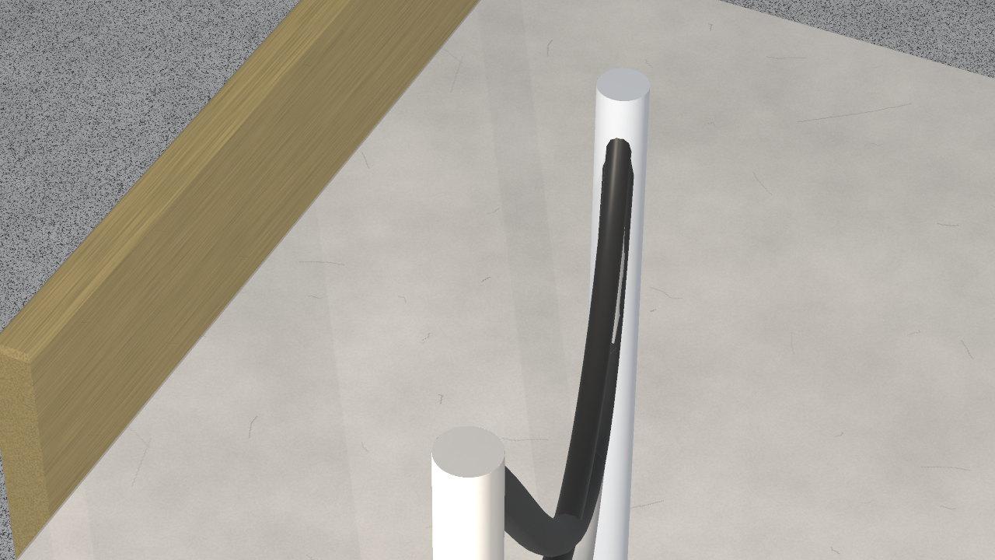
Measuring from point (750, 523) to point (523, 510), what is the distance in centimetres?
52.3

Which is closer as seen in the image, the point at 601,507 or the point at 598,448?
the point at 598,448

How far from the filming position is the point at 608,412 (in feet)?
2.733

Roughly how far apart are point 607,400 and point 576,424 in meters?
0.041

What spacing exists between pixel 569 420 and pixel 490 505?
624 millimetres

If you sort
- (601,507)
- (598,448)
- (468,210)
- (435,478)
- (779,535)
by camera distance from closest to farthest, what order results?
(435,478) < (598,448) < (601,507) < (779,535) < (468,210)

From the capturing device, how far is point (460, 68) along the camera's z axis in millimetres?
1296

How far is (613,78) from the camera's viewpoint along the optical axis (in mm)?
818

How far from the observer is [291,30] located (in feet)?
7.536

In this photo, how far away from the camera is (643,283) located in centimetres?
119.4

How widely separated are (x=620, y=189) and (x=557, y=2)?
0.518 meters

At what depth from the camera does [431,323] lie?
3.859ft

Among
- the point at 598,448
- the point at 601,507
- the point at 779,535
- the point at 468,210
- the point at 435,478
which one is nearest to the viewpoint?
the point at 435,478

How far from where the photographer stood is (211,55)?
2.719m

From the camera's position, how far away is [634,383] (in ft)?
2.902

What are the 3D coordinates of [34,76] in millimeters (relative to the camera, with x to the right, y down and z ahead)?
(-404, -177, 2695)

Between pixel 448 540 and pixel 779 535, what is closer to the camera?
pixel 448 540

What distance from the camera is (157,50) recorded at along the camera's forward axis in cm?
272.3

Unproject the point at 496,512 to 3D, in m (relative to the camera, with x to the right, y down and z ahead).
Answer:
(0.000, 0.039, 0.515)

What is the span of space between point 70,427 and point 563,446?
1034mm

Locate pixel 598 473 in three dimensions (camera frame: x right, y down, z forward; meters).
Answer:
(0.027, 0.051, 0.813)

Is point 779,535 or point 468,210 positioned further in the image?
point 468,210

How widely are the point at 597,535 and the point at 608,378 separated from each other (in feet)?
0.318
